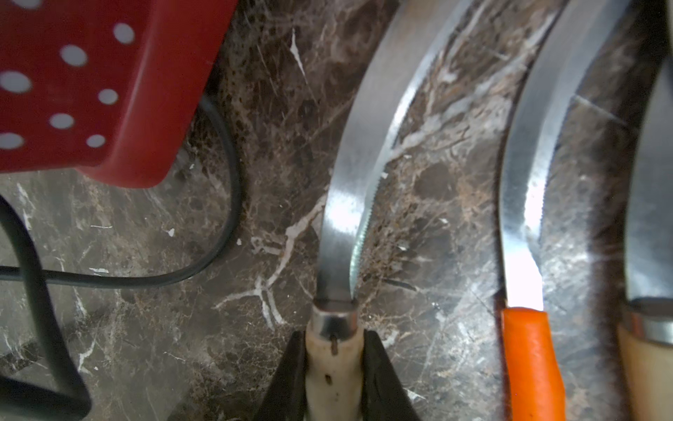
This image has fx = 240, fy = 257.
point 532,152 z-depth: 3.4 in.
viewer distance to point 387,342: 4.9 in.
farther target (point 268,119, point 365,352): Point 268,119.
line length point 268,119 to point 365,352: 4.2 in.
range to point 515,224: 3.6 in.
point 265,112 distance from lens: 4.7 in.
lens-to-point 306,48 distance: 4.2 in.
